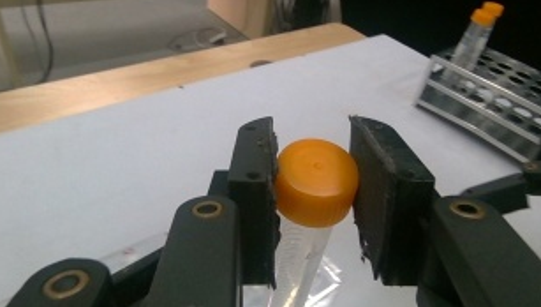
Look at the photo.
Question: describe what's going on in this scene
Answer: a black gripper is holding a clear tube by its orange cap over a white surface. a metal rack with holes stands at the upper right with another capped tube in it. the edge of a wooden table and a grey floor are visible behind.

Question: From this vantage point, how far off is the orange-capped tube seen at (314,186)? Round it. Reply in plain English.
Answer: The depth is 9 cm.

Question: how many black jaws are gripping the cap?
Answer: there are two, one on each side.

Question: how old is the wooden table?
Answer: i can't tell its age from a photo.

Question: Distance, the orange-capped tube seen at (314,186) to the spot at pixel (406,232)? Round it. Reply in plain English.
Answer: Around 2 cm, point to point.

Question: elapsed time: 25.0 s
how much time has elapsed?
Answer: 25.0 s

